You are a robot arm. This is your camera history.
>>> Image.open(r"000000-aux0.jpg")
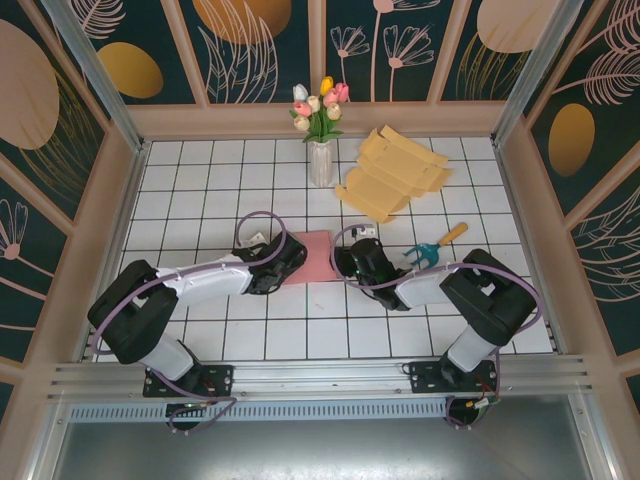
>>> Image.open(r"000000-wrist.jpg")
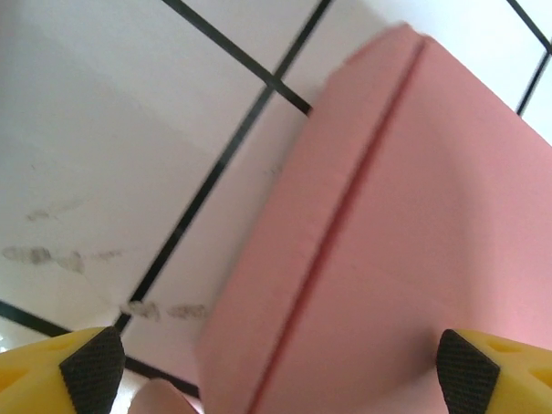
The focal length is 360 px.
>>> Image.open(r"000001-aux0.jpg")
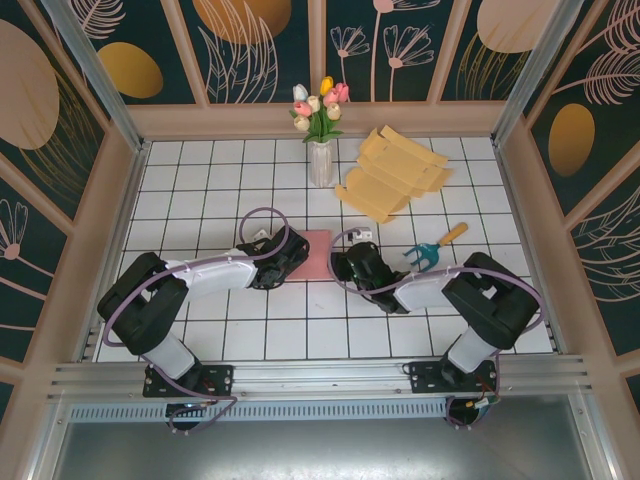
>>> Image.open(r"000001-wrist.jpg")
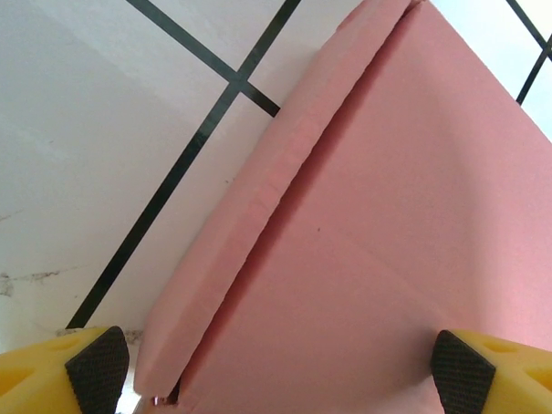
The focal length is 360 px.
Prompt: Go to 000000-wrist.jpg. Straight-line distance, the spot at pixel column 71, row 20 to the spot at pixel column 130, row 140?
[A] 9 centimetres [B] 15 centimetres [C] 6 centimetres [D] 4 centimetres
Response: [D]

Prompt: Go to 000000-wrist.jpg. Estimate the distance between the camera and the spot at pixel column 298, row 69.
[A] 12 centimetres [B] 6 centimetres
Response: [A]

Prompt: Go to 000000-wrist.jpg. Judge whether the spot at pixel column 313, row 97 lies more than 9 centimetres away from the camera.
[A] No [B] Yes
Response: [B]

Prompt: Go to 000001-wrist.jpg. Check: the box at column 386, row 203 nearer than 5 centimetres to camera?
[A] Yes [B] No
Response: [B]

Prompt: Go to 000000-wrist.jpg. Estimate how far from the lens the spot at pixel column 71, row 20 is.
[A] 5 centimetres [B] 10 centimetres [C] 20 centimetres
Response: [B]

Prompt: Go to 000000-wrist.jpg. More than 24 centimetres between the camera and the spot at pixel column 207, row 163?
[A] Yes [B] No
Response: [B]

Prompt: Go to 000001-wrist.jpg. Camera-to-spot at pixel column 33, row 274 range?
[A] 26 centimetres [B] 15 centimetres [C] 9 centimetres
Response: [C]

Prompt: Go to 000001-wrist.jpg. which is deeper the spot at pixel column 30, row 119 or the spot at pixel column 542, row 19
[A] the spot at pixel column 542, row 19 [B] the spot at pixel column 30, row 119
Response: [A]

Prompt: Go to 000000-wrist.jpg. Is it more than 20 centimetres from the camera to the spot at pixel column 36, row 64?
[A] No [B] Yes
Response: [A]

